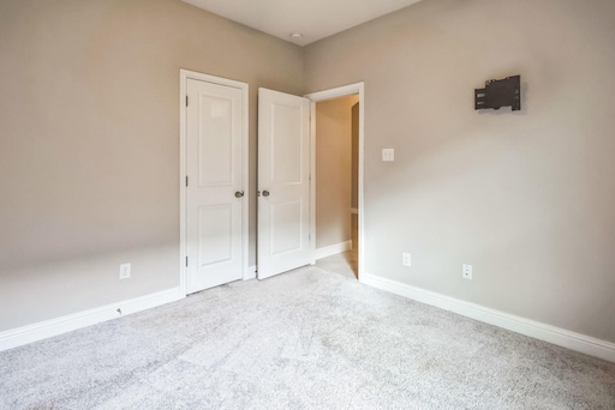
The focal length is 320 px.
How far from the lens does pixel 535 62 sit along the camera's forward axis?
2.21 m

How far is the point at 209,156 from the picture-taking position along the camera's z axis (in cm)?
307

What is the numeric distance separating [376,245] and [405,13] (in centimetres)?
218

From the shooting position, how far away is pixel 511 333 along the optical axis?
2358mm

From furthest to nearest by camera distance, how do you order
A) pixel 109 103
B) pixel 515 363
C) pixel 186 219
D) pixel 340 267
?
pixel 340 267
pixel 186 219
pixel 109 103
pixel 515 363

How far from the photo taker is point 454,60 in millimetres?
2593

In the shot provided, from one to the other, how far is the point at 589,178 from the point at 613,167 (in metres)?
0.13

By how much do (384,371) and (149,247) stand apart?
2077 millimetres

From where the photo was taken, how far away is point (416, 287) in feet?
9.70

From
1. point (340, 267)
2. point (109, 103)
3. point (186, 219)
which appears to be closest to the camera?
point (109, 103)

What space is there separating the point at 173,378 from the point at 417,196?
2.30 m

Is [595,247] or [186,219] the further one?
[186,219]

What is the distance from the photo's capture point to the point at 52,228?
7.38ft

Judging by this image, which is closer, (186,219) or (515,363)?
(515,363)

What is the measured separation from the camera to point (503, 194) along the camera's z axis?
2.40 m

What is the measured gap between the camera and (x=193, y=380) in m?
1.81

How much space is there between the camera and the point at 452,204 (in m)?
2.67

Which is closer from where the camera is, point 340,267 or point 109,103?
point 109,103

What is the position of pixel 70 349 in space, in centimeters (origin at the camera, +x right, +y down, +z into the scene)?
(-156, 95, 213)

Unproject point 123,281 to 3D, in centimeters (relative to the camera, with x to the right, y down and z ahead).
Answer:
(-150, 61, 261)

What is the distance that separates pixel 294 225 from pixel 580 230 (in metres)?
2.56

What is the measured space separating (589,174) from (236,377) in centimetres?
250

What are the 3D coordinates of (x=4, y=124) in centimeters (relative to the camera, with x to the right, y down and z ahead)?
(-196, -53, 205)
